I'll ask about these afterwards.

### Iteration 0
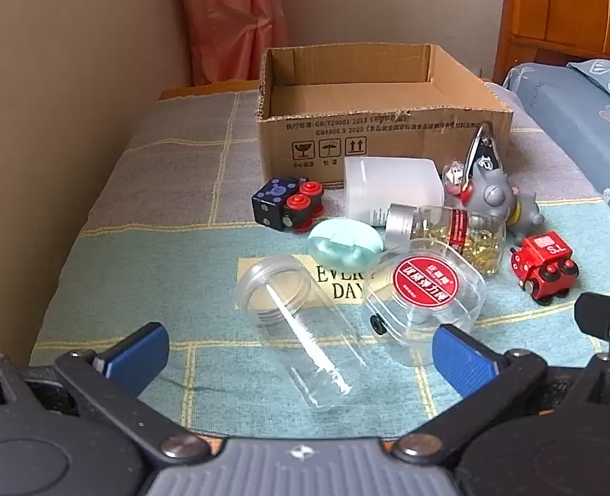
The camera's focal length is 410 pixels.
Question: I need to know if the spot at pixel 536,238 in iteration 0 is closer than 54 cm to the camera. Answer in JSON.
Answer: {"answer": true}

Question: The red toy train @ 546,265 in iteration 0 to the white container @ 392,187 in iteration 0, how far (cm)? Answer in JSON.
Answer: {"answer_cm": 14.0}


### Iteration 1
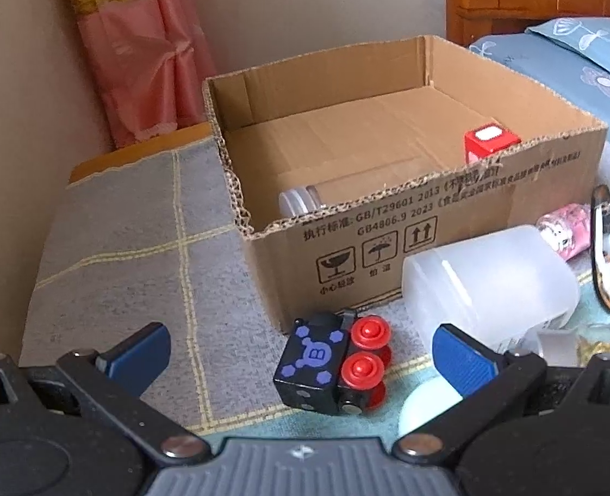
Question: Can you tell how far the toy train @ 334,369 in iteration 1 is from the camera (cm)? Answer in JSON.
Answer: {"answer_cm": 17.9}


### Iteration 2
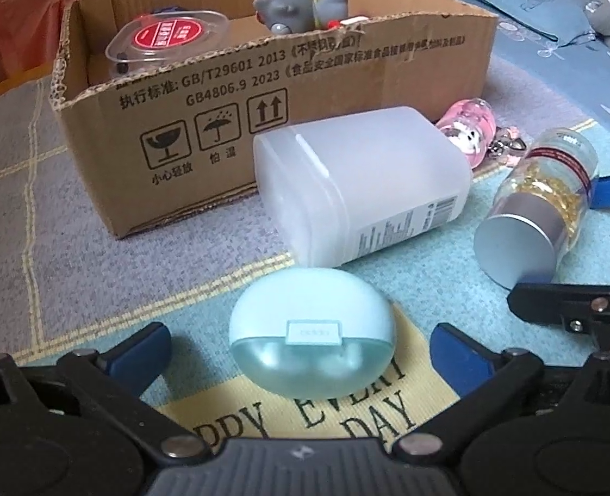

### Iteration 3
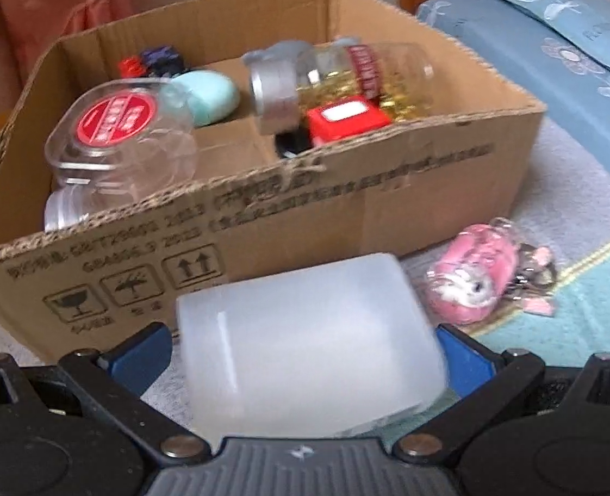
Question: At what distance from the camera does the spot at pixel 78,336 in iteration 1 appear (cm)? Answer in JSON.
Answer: {"answer_cm": 23.5}

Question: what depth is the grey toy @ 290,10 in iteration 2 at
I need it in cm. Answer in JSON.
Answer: {"answer_cm": 26.3}

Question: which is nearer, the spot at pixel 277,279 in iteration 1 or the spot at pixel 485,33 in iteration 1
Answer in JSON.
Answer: {"answer": "spot at pixel 277,279 in iteration 1"}

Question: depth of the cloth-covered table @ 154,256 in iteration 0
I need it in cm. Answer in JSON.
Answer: {"answer_cm": 33.1}

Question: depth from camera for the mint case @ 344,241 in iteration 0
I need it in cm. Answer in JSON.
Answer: {"answer_cm": 30.7}

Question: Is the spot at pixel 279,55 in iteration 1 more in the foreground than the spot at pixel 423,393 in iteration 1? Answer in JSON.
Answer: {"answer": false}

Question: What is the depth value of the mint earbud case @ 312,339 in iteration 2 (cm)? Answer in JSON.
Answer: {"answer_cm": 13.1}

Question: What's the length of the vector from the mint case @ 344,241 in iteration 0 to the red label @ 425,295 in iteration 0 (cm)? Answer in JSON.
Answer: {"answer_cm": 8.4}

